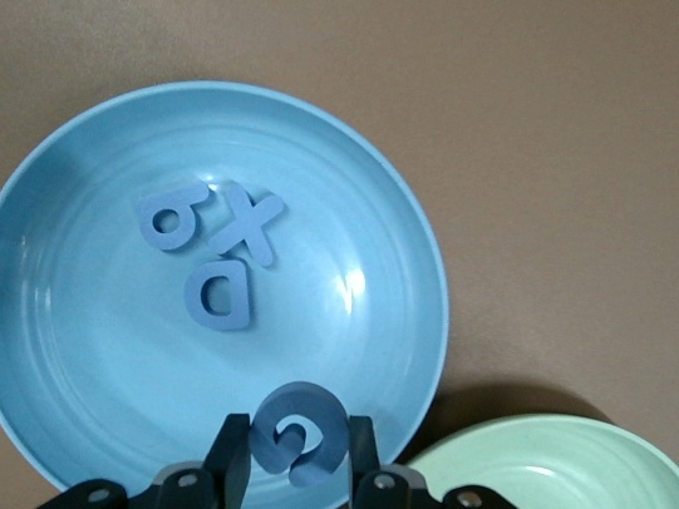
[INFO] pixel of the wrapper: No wrapper visible
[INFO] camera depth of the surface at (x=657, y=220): 0.24 m
